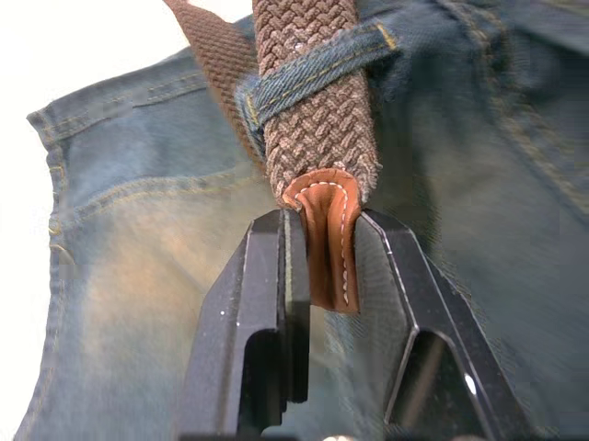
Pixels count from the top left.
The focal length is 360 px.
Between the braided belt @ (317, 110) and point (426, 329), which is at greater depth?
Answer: the braided belt @ (317, 110)
